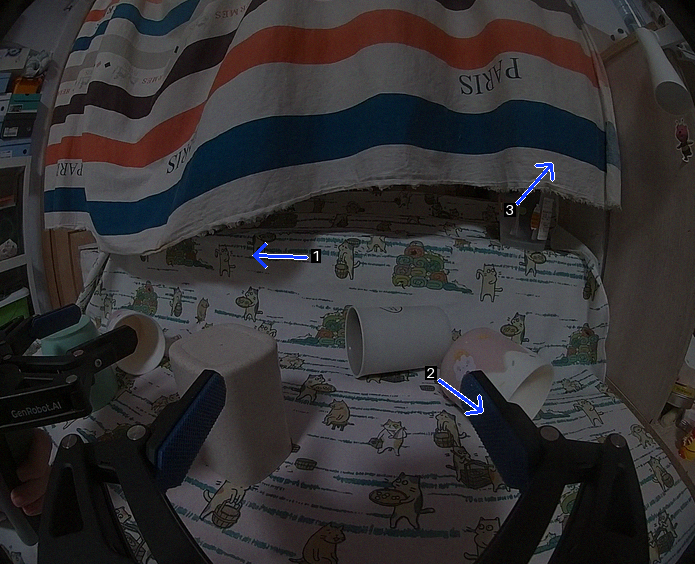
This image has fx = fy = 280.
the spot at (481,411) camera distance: 8.4 centimetres.
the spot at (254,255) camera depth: 40.7 centimetres.
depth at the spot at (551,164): 25.4 centimetres.
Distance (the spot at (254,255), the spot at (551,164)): 42.6 centimetres.
